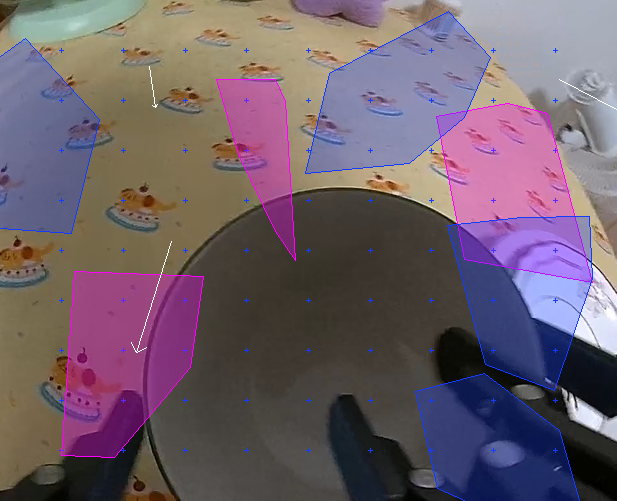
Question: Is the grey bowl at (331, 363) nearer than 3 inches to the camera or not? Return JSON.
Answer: {"value": false}

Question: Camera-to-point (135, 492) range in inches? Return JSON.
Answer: {"value_in": 5.8}

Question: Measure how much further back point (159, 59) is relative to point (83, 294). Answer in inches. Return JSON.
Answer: {"value_in": 5.0}

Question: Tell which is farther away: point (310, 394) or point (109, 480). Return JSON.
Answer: {"value": "point (310, 394)"}

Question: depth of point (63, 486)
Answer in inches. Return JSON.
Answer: {"value_in": 2.2}

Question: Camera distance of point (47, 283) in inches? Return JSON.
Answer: {"value_in": 7.4}

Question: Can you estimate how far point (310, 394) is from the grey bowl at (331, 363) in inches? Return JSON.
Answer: {"value_in": 0.6}

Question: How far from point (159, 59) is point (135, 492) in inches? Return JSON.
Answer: {"value_in": 13.8}

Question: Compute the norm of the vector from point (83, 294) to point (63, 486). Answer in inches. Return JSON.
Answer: {"value_in": 6.2}

